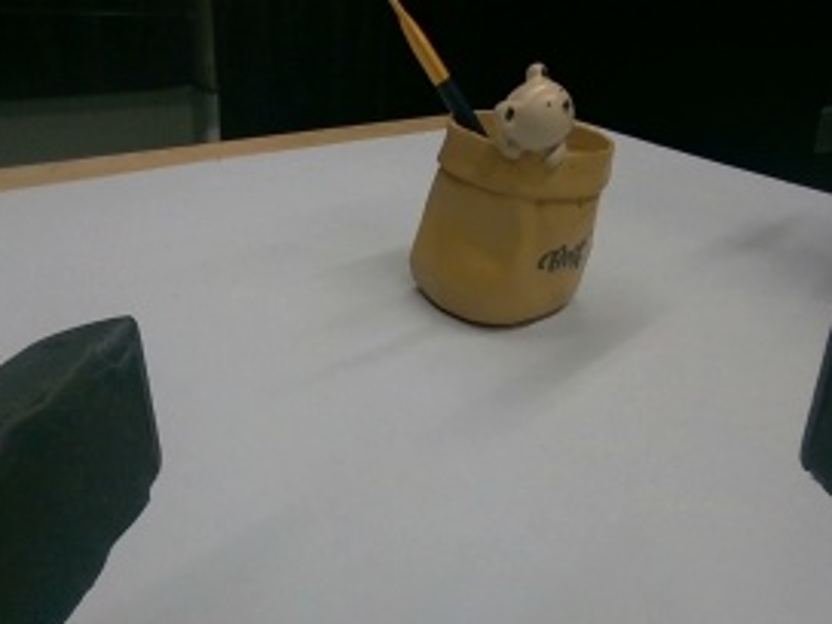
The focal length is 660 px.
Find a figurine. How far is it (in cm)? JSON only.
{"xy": [536, 114], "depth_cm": 24.1}
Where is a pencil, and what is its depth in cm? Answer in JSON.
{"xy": [454, 99], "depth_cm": 28.0}
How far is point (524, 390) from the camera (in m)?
0.260
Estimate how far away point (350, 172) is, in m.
0.473
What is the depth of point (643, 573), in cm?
18.8
